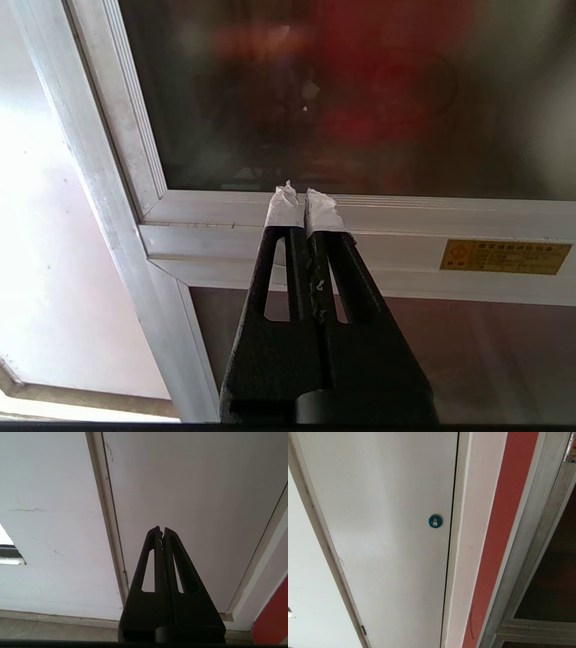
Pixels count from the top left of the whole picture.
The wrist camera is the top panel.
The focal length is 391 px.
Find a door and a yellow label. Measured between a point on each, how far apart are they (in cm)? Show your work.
Door: at (364, 89), depth ≈ 27.5 cm
Yellow label: at (504, 255), depth ≈ 31.6 cm
Difference across the image ≈ 17.4 cm
Depth difference = 31.6 - 27.5 = 4.1 cm
Distance = √(difference across the image² + depth difference²) = √(17.4² + 4.1²) = 17.9 cm
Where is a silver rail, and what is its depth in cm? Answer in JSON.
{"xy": [424, 210], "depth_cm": 31.3}
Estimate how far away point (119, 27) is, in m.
0.25
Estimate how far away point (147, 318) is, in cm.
43.6
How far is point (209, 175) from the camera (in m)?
0.33
